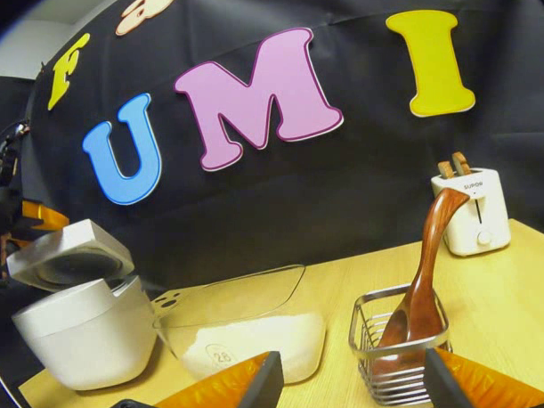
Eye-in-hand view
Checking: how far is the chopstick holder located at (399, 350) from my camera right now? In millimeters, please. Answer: 157
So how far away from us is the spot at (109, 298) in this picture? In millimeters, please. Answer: 374
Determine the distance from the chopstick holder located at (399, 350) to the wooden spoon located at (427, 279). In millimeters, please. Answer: 63
